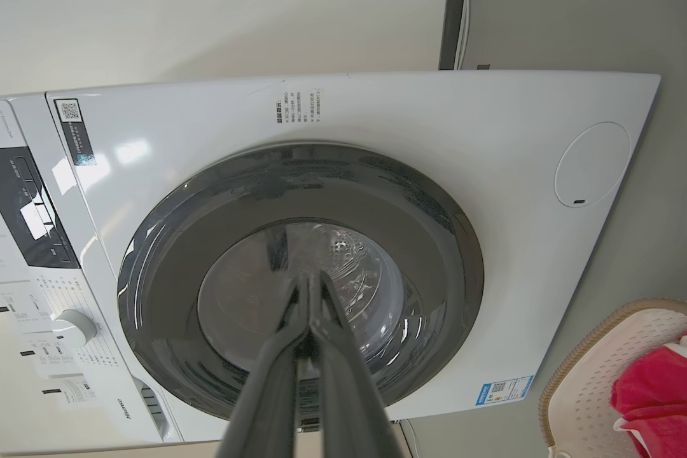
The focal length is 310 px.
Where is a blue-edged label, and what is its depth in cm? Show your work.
Pixel: (506, 390)
Opposite edges: (478, 395), (529, 385)
Span in pixels = √((529 − 478)² + (395 − 385)²) = 52 px
Real span ≈ 9.8 cm
Distance = focal length × real span ÷ span in pixels = 310 × 9.8 ÷ 52 = 58.4 cm
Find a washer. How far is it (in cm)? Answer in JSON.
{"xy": [424, 183], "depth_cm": 32.6}
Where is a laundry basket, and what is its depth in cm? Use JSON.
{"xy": [582, 406], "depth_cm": 38.7}
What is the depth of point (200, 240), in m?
0.34
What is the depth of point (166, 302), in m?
0.38
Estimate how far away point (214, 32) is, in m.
0.55
